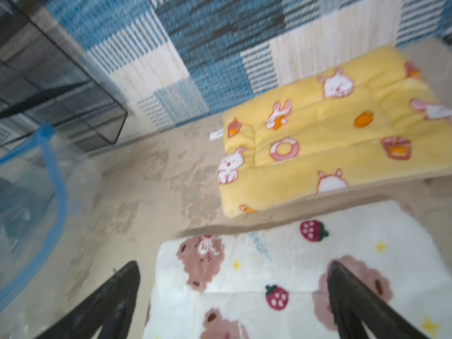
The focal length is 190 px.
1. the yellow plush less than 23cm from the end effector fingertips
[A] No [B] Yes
A
